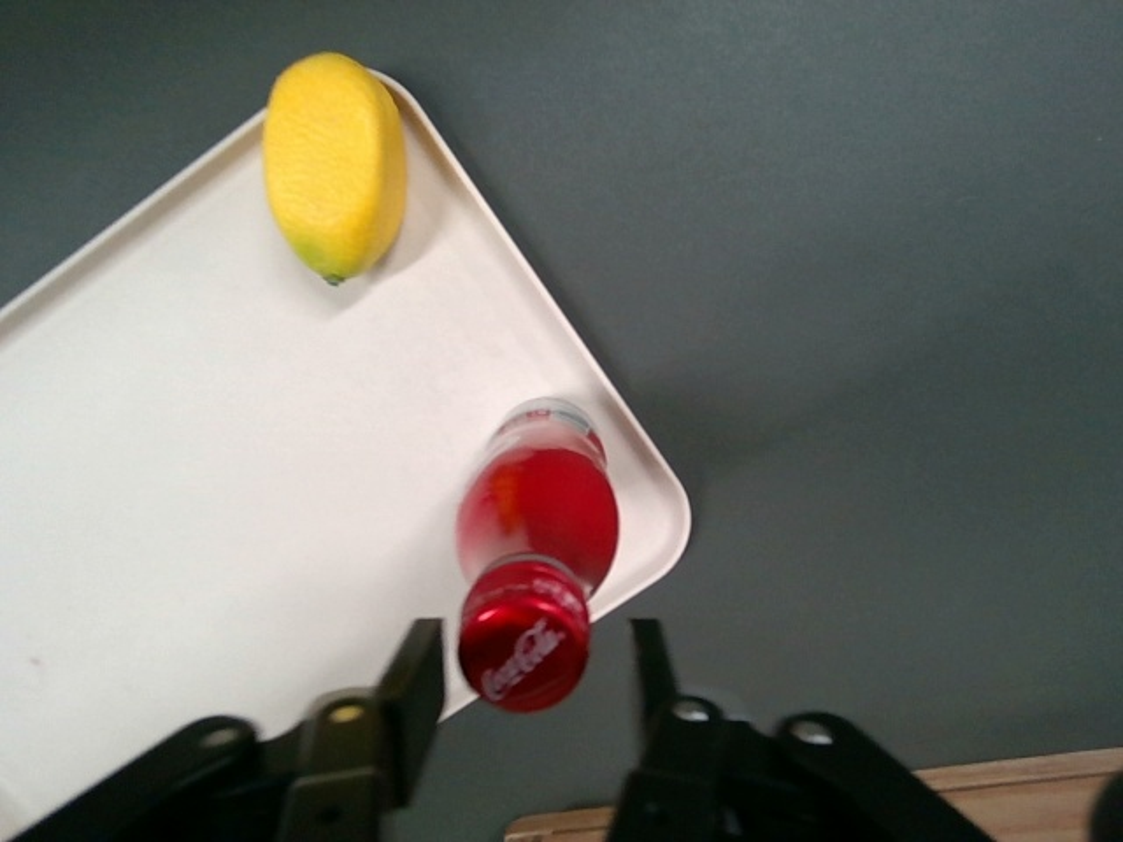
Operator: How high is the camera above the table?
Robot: approximately 30.8cm
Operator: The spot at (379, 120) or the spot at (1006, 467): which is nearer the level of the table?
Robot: the spot at (1006, 467)
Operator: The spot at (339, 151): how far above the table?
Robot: approximately 4.9cm
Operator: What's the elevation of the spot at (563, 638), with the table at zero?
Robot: approximately 18.4cm
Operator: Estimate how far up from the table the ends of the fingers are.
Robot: approximately 16.4cm
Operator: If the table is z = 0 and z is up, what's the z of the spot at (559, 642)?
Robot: approximately 18.4cm
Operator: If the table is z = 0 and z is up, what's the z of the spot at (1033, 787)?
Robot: approximately 2.4cm
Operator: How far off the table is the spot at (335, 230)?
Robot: approximately 4.3cm
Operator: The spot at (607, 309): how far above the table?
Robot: approximately 0.0cm
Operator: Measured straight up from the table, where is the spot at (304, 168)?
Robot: approximately 4.8cm
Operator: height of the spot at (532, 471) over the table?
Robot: approximately 11.5cm
